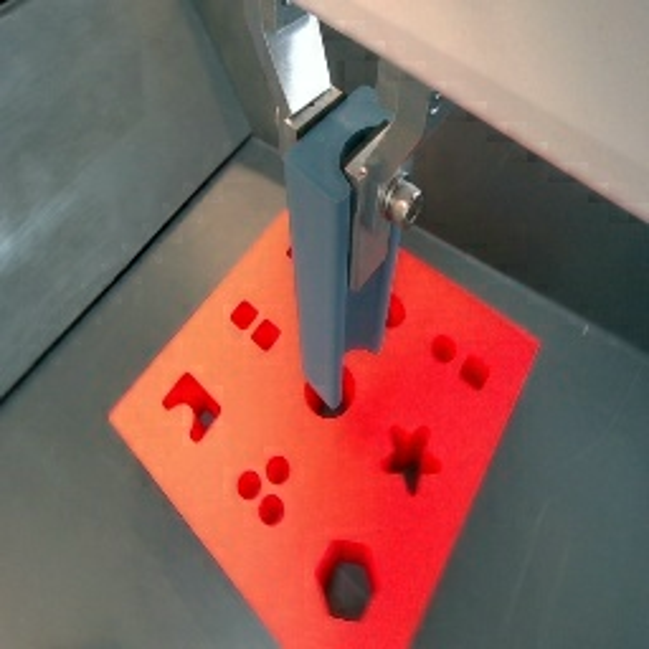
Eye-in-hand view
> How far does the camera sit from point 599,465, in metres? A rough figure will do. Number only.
0.30
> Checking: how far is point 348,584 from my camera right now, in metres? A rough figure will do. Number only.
0.27
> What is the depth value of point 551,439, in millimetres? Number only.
308
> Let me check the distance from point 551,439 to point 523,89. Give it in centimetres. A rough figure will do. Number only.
30
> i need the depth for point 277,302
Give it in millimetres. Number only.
322
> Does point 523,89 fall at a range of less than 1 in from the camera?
No
